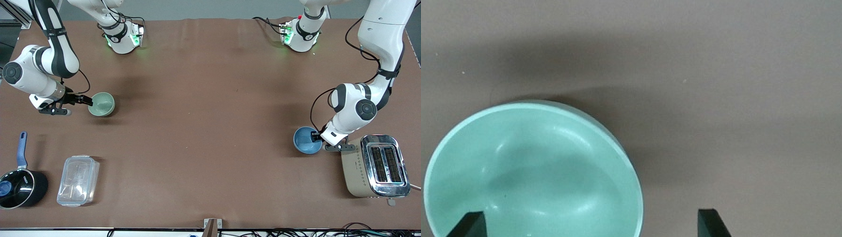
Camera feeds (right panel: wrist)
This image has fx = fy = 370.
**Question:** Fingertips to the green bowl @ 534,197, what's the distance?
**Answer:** 0.119 m.

